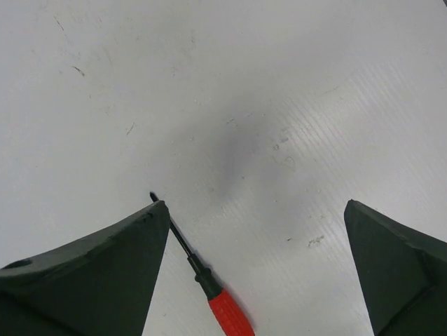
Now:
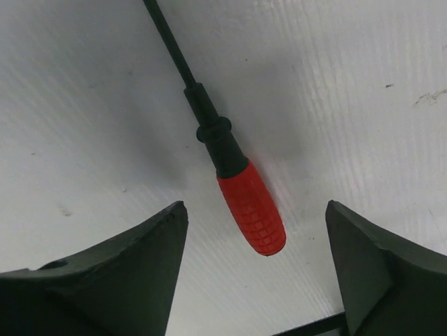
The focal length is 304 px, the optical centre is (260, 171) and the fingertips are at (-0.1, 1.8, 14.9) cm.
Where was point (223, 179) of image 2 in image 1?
[210, 300]
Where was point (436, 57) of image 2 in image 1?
[308, 221]
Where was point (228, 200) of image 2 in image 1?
[214, 314]
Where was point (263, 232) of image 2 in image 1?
[236, 332]
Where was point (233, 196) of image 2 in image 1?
[216, 310]
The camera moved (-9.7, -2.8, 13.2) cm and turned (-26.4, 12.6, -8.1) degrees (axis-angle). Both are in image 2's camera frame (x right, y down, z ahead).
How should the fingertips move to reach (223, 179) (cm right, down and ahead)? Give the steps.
Same point in image 1: (210, 300)
Lens distortion: small
Without the rotation = (210, 300) rotated by (26.4, -12.6, 8.1) degrees = (135, 143)
Disparity in x = 135 - 223 = -88 px
Pixels from centre = 135 - 260 = -125 px
Depth = (focal length × move right - pixels from centre × move ahead) / disparity = (304 × (-9.7) - (-125) × 13.2) / (-88) = (-2948.8 - (-1650)) / (-88) = -1298.8 / (-88) = 14.8 cm
Right of the camera = (x - centre x) × depth / focal length = (223 - 260) × 14.8 / 304 = -1.8 cm
Down from the camera = (y - centre y) × depth / focal length = (179 - 171) × 14.8 / 304 = 0.4 cm
From the fingertips = (right, down, depth) - fingertips = (-1.8, 0.4, 14.8) - (-0.1, 1.8, 14.9) = (-1.7, -1.4, -0.1) cm
Would the fingertips close on that exact spot? maybe
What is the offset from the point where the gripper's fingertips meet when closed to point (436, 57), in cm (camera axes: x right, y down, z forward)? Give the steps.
Same point in image 1: (308, 221)
Lens distortion: small
Without the rotation = (308, 221) rotated by (26.4, -12.6, 8.1) degrees = (243, 79)
Disparity in x = 243 - 436 = -193 px
Pixels from centre = 243 - 260 = -17 px
Depth = (focal length × move right - pixels from centre × move ahead) / disparity = (304 × (-9.7) - (-17) × 13.2) / (-193) = (-2948.8 - (-224.4)) / (-193) = -2724.4 / (-193) = 14.1 cm
Right of the camera = (x - centre x) × depth / focal length = (436 - 260) × 14.1 / 304 = 8.2 cm
Down from the camera = (y - centre y) × depth / focal length = (57 - 171) × 14.1 / 304 = -5.3 cm
From the fingertips = (right, down, depth) - fingertips = (8.2, -5.3, 14.1) - (-0.1, 1.8, 14.9) = (8.3, -7.1, -0.8) cm
Would the fingertips close on that exact spot? no
